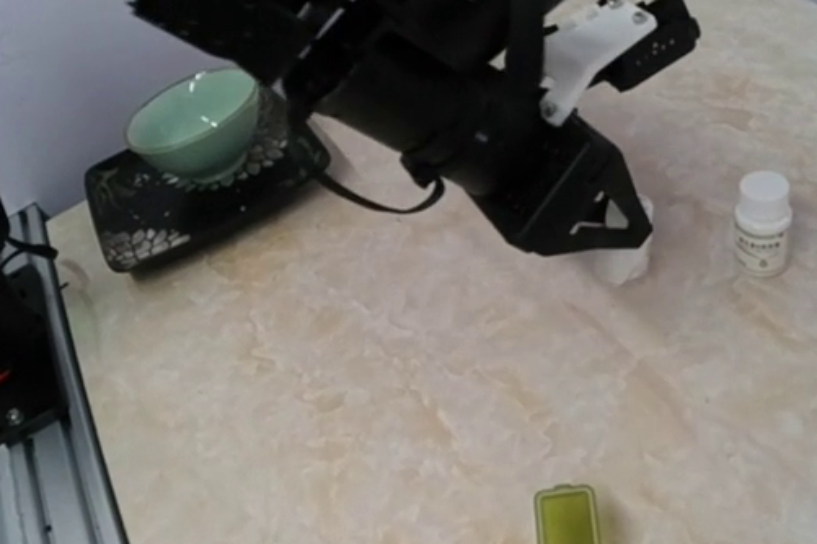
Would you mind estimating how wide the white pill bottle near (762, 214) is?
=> roughly 3.3cm
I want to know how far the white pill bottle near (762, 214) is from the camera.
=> roughly 45.3cm
